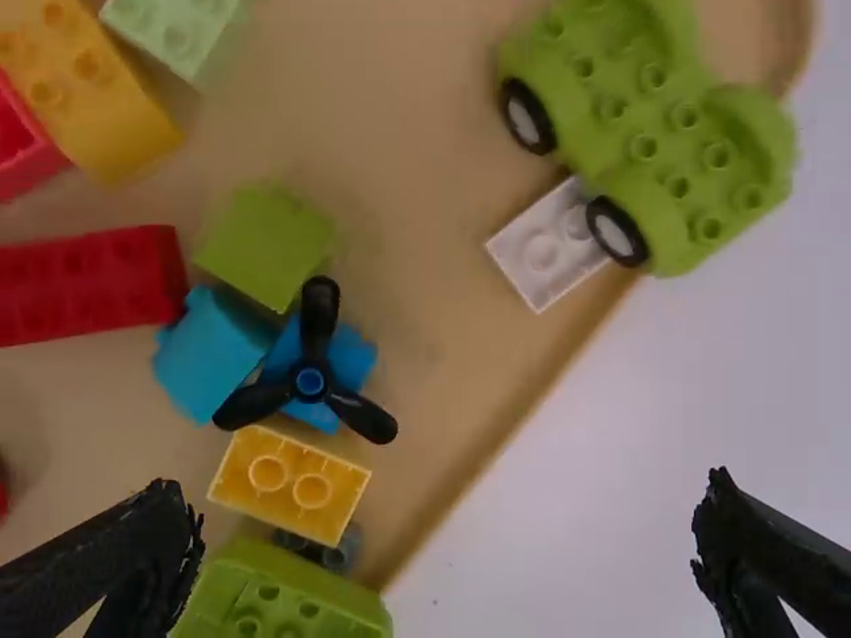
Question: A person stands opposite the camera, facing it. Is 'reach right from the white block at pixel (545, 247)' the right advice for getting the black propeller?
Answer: yes

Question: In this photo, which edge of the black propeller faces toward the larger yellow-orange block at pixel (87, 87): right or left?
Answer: left

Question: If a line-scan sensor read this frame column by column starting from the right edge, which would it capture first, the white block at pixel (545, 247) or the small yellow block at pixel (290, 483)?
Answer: the white block

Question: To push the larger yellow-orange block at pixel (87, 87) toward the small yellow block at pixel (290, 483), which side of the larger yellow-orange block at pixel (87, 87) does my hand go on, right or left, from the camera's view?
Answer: left

